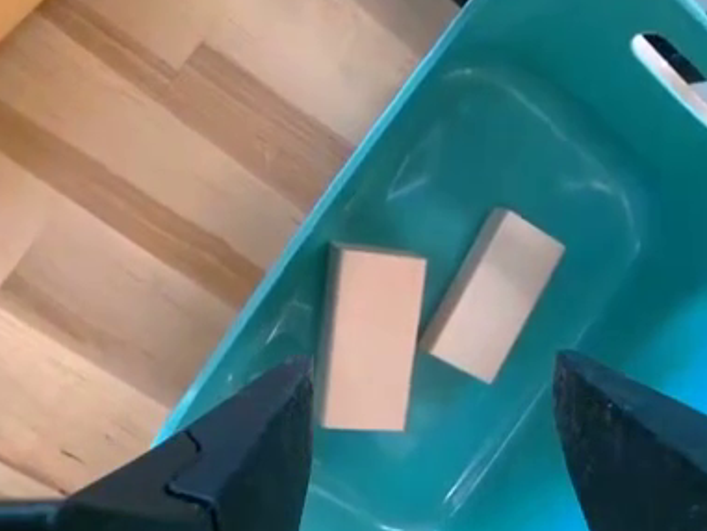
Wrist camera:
Should a helper move the teal bin at pixel (531, 125) left or right, as seen here, to put it in line with the gripper?
Answer:
left
moving the gripper 7.4 centimeters forward: do the fingertips end up short of the pale tan block at pixel (474, 329)?
Answer:
yes
Should the gripper move right or left so that it ends up farther from the pale tan block at pixel (474, 329)?
Answer:
left
Direction in the image for moving the pale tan block at pixel (474, 329) to the teal bin at pixel (531, 125)? Answer up or down.
Answer:
up
